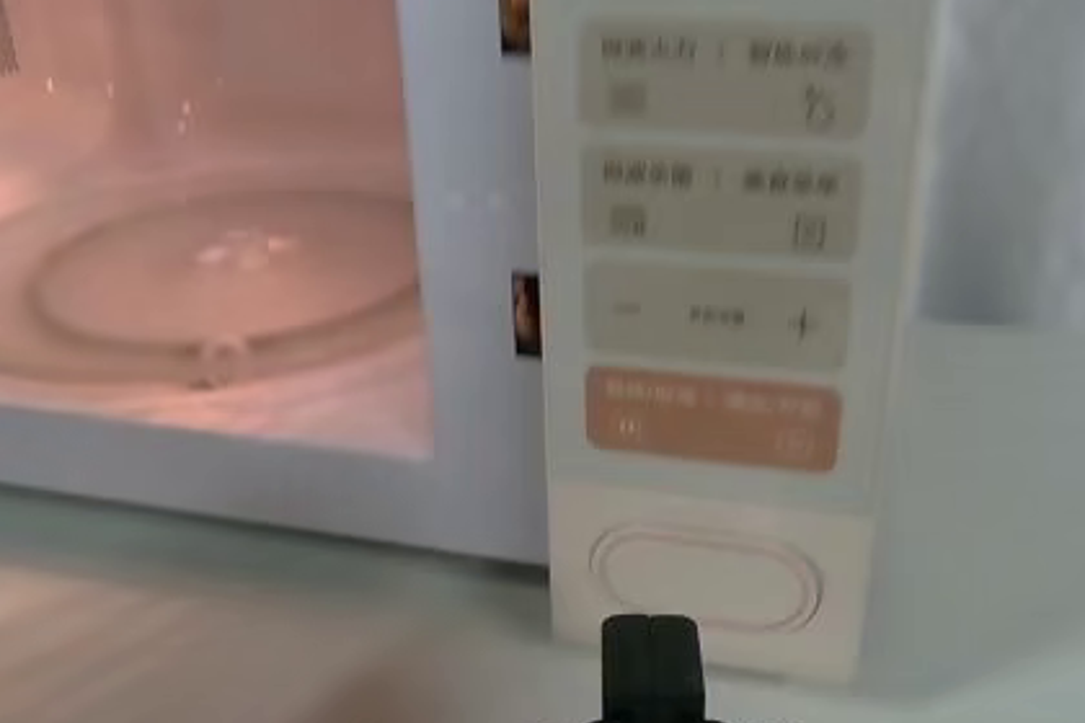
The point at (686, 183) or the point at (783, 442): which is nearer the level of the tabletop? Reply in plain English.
Of the point at (686, 183) and the point at (783, 442), the point at (783, 442) is lower.
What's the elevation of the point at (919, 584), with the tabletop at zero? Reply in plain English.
Relative to the tabletop, the height of the point at (919, 584) is 0.000m.
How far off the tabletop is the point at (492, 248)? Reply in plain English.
Relative to the tabletop, the height of the point at (492, 248) is 0.124m.
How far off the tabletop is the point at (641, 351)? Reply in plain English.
Relative to the tabletop, the height of the point at (641, 351) is 0.103m.
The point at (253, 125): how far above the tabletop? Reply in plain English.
Measured up from the tabletop, the point at (253, 125) is at 0.059m.
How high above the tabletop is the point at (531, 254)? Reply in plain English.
The point at (531, 254) is 0.123m above the tabletop.
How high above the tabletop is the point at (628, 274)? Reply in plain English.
Relative to the tabletop, the height of the point at (628, 274) is 0.122m.
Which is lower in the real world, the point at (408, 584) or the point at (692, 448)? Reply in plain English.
Of the point at (408, 584) and the point at (692, 448), the point at (408, 584) is lower.
